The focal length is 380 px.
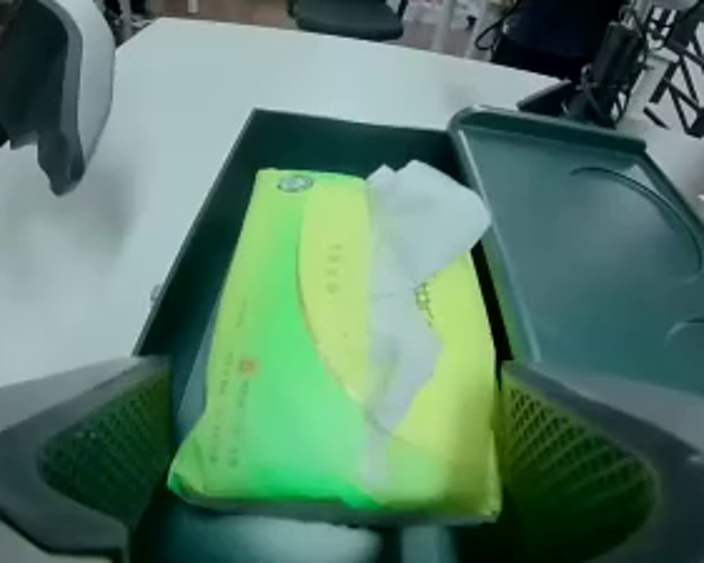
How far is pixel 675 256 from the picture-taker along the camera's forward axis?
0.525ft

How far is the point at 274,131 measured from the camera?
0.210 metres

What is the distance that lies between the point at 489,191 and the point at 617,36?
9.07 inches

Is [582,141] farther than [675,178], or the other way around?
[675,178]

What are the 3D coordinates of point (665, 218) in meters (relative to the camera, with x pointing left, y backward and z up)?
(-0.174, -0.177, 0.025)

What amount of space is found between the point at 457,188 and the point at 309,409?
0.279 ft

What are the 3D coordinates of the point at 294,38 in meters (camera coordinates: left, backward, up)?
(0.075, -0.428, 0.320)

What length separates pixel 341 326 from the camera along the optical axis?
10.3 cm

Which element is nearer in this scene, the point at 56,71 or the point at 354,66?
the point at 56,71

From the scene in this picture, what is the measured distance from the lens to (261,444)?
9.0 cm

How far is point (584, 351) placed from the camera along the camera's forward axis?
124 mm

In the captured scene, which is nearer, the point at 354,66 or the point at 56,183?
the point at 56,183

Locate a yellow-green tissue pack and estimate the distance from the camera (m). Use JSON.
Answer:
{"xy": [336, 354], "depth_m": 0.101}

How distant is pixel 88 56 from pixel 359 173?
0.545ft

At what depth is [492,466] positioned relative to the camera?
93 millimetres

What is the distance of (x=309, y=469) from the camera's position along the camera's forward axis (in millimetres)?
101

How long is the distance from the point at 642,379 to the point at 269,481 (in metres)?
0.124

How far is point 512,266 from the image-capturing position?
0.144 m
